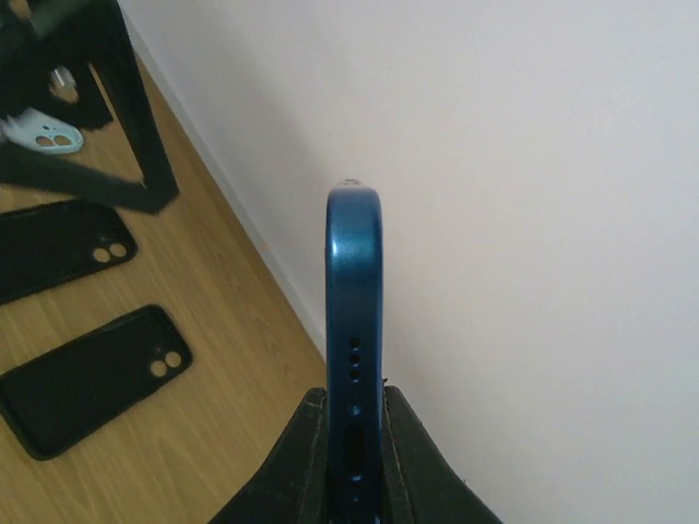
<question>which one is more distant pixel (256, 82) or pixel (111, 259)</question>
<answer>Comparing how far pixel (256, 82) and pixel (111, 259) are from the camera, the farther is pixel (256, 82).</answer>
<question>which one is more distant pixel (150, 191) or pixel (188, 488)</question>
<answer>Comparing how far pixel (150, 191) and pixel (188, 488) are from the camera, the farther is pixel (188, 488).</answer>
<question>which one is more distant pixel (214, 273) or pixel (683, 411)</question>
<answer>Comparing how far pixel (214, 273) and pixel (683, 411) are from the camera, the farther is pixel (214, 273).</answer>
<question>Compute the depth of pixel (477, 290) in camera coordinates.</question>
<answer>Relative to the camera, pixel (477, 290) sits at a depth of 46.0 cm.</answer>
<question>How far does pixel (256, 82) sit from pixel (683, 411)?</question>
<answer>The distance separating pixel (683, 411) and pixel (256, 82) is roughly 57.5 cm.</answer>
<question>Could you work out the distance between pixel (111, 259) and pixel (477, 290)?</question>
<answer>Going straight from pixel (111, 259) to pixel (477, 290) covers 38.0 cm.</answer>
